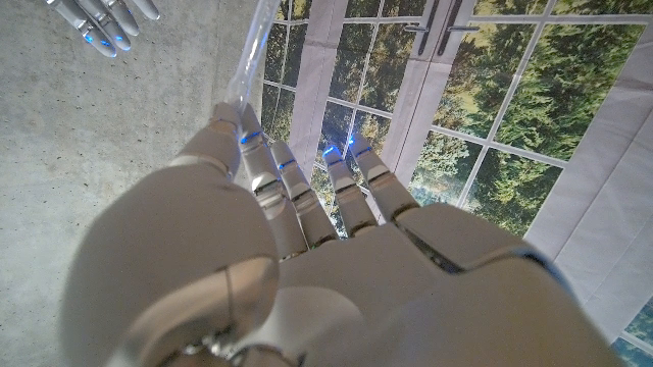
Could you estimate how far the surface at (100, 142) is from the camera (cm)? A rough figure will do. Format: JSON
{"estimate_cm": 66}
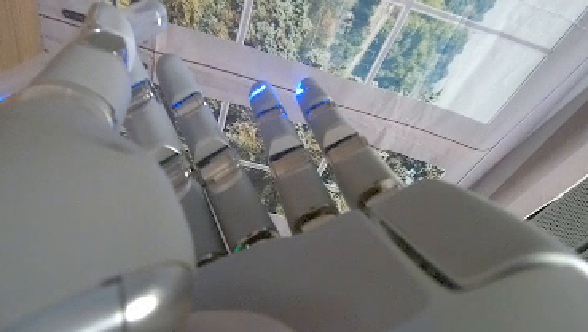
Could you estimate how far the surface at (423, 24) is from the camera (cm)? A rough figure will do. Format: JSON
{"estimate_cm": 48}
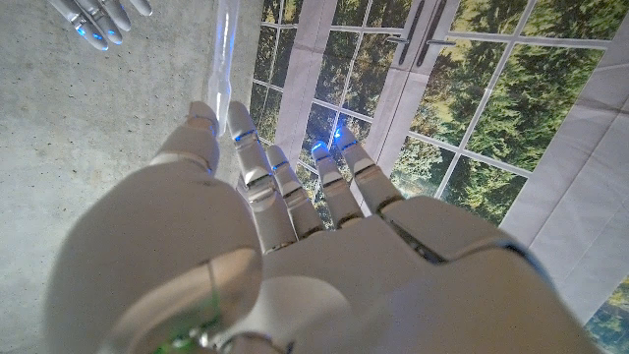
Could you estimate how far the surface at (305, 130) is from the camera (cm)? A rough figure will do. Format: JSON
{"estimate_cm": 74}
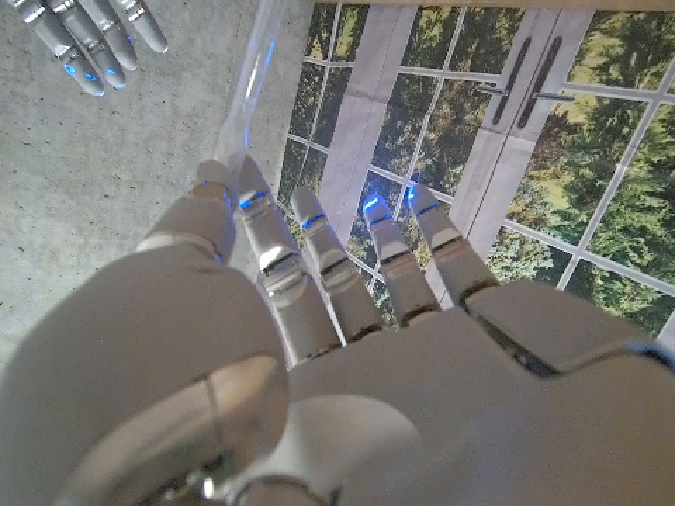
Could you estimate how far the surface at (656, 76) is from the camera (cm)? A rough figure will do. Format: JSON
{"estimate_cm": 36}
